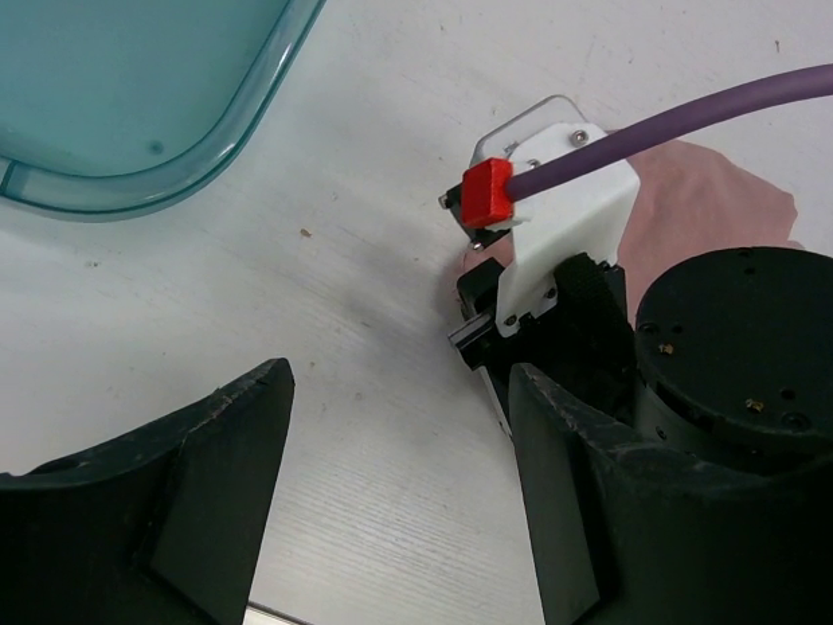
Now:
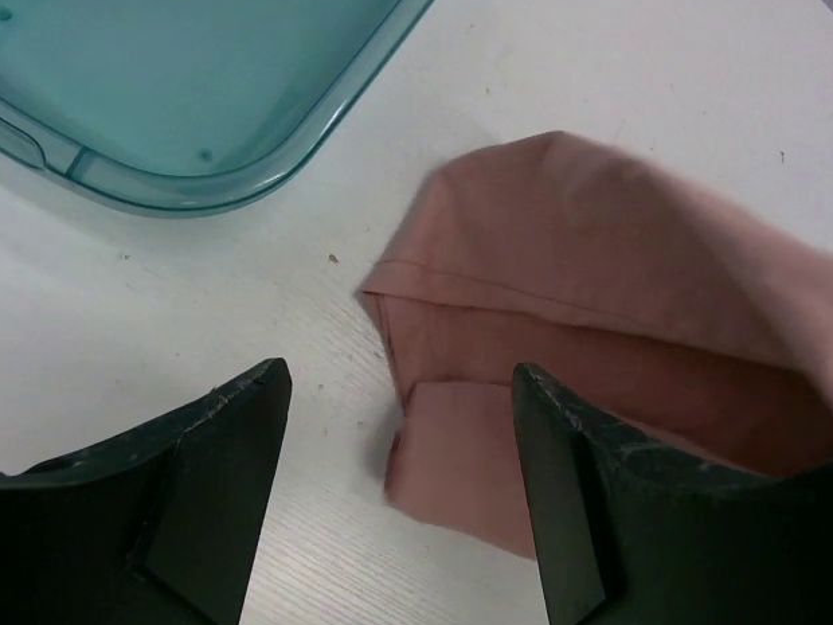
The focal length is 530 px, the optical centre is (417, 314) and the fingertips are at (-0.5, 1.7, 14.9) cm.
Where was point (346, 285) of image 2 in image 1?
[322, 258]
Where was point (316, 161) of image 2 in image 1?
[265, 131]
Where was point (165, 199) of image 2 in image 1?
[121, 200]
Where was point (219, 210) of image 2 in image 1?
[176, 200]
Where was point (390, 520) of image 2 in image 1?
[403, 485]
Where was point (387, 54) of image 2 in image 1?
[318, 2]
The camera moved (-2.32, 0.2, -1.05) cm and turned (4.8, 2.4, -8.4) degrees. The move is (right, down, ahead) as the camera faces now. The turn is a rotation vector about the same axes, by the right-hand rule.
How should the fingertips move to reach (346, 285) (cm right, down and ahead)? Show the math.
Same point in image 1: (322, 258)
Lens distortion: small
With the camera's turn undone = (322, 258) rotated by (-4.8, -2.4, 8.4) degrees = (306, 287)
Disparity in x = 306 − 346 = -40 px
Pixels from centre = 306 − 417 = -111 px
Depth = (focal length × move right − pixels from centre × move ahead) / disparity = (530 × (-2.32) − (-111) × (-1.05)) / (-40) = (-1229.6 − 116.55) / (-40) = -1346.15 / (-40) = 33.7 cm
Right of the camera = (x − centre x) × depth / focal length = (346 − 417) × 33.7 / 530 = -4.5 cm
Down from the camera = (y − centre y) × depth / focal length = (285 − 314) × 33.7 / 530 = -1.8 cm
From the fingertips = (right, down, depth) − fingertips = (-4.5, -1.8, 33.7) − (-0.5, 1.7, 14.9) = (-4.0, -3.5, 18.8) cm
Between the fingers? no
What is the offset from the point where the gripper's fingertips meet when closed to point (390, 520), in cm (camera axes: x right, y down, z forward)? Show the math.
Same point in image 1: (403, 485)
Lens distortion: small
With the camera's turn undone = (403, 485) rotated by (-4.8, -2.4, 8.4) degrees = (351, 530)
Disparity in x = 351 − 390 = -39 px
Pixels from centre = 351 − 417 = -66 px
Depth = (focal length × move right − pixels from centre × move ahead) / disparity = (530 × (-2.32) − (-66) × (-1.05)) / (-39) = (-1229.6 − 69.3) / (-39) = -1298.9 / (-39) = 33.3 cm
Right of the camera ≈ -1.7 cm
Down from the camera ≈ 13.1 cm
From the fingertips = (right, down, depth) − fingertips = (-1.7, 13.1, 33.3) − (-0.5, 1.7, 14.9) = (-1.2, 11.4, 18.4) cm
Between the fingers? no
